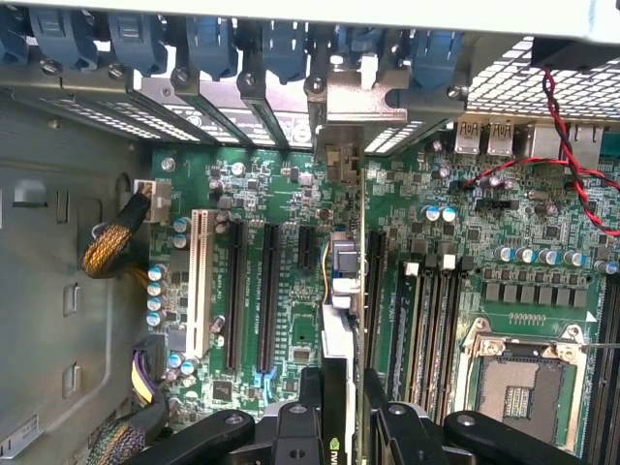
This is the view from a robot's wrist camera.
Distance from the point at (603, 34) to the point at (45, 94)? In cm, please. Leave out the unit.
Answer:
15.0
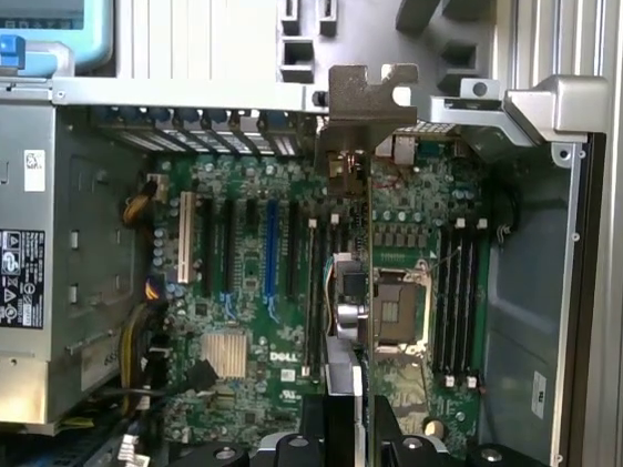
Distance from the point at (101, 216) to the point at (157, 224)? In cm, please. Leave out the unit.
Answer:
8.3
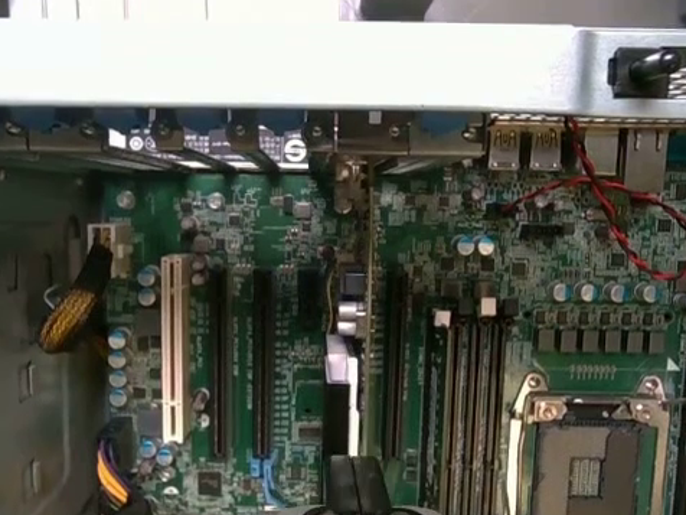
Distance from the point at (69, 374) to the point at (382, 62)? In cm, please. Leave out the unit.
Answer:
20.1
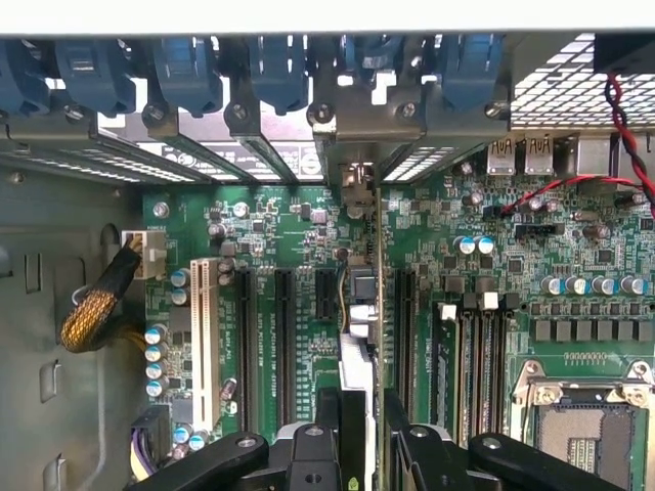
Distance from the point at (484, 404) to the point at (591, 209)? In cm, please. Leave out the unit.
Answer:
11.5
